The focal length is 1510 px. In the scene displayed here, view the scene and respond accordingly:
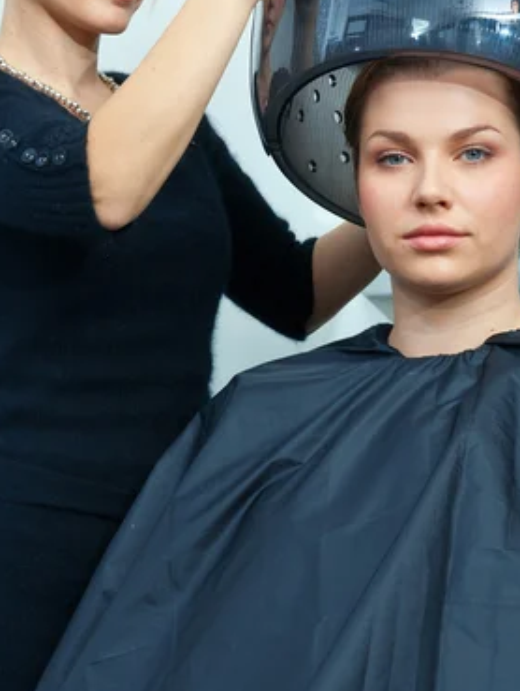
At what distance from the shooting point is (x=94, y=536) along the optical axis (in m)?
1.47

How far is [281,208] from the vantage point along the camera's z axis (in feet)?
8.96

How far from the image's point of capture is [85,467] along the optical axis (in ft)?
4.79

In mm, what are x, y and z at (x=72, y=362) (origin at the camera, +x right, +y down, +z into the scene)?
(-182, 16, 1465)

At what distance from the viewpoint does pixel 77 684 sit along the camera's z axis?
1.35 metres

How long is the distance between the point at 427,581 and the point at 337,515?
0.37ft

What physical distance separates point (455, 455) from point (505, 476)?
5cm

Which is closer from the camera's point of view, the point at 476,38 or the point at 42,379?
the point at 476,38

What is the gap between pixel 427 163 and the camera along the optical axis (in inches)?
54.9

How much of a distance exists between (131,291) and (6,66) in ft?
0.98

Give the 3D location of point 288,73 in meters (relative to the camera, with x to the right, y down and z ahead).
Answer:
(0.03, -0.25, 1.36)

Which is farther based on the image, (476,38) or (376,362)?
(376,362)

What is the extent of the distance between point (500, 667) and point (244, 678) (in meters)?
0.22

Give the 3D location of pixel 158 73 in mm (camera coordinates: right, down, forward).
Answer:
(-90, -239, 1326)

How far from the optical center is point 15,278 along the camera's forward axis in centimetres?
147

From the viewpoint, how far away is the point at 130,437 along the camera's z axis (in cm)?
150

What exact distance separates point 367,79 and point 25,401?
448mm

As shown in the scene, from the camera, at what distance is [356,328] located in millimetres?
2818

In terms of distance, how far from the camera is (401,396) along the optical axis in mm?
1424

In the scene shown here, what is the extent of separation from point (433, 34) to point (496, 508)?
397mm
